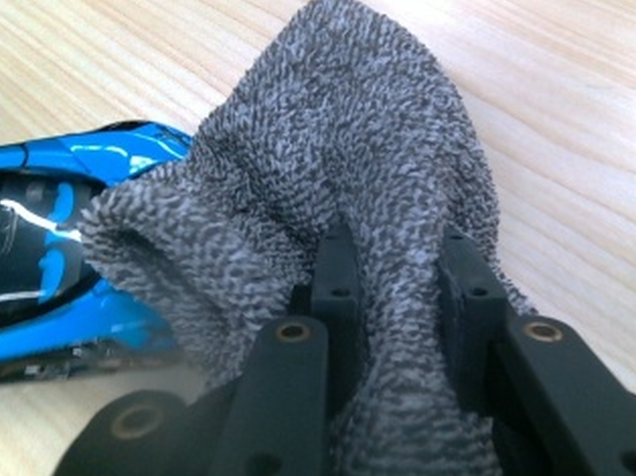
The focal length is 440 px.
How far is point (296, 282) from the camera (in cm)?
8.9
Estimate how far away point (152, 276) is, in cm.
8.7
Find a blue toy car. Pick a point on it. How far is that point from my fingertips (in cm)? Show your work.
Where the fingertips would meet: at (386, 262), depth ≈ 11.2 cm
Blue toy car: at (29, 319), depth ≈ 10.5 cm
Forward = object depth − fingertip depth = 10.5 − 11.2 = -0.7 cm
Right of the fingertips ≈ -8.6 cm
Down from the fingertips ≈ 1.3 cm
Distance = √(forward² + right² + down²) = √((-0.7)² + (-8.6)² + 1.3²) = 8.7 cm
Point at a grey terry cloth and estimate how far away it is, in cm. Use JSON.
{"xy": [335, 140], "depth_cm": 9.3}
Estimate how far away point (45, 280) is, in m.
0.107
